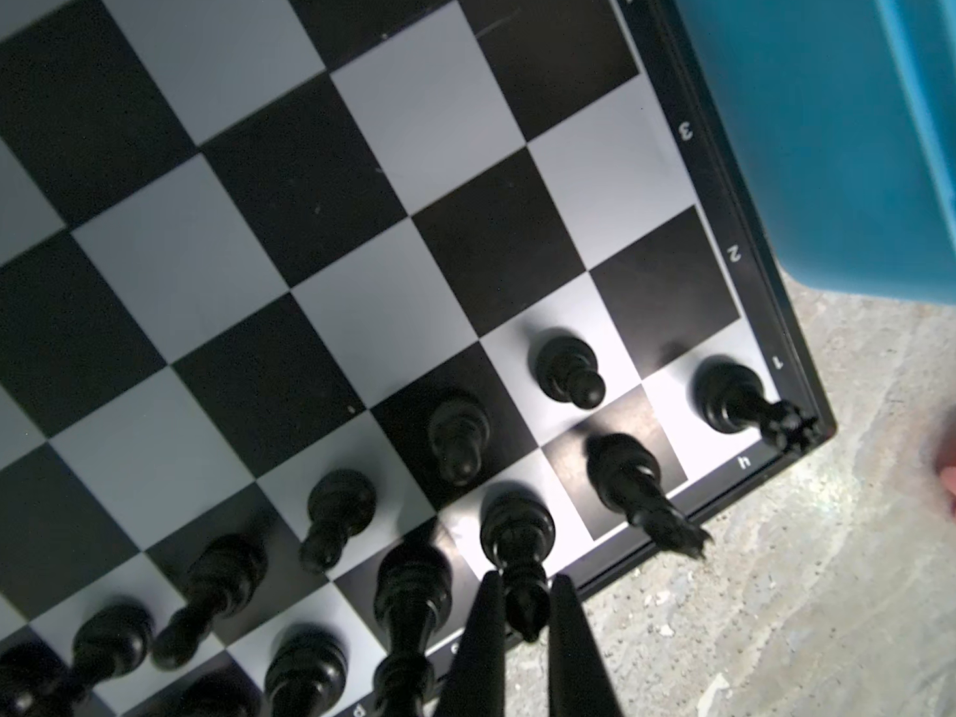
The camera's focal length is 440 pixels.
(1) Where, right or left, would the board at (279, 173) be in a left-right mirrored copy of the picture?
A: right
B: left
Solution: A
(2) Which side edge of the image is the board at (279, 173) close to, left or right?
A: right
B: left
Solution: B
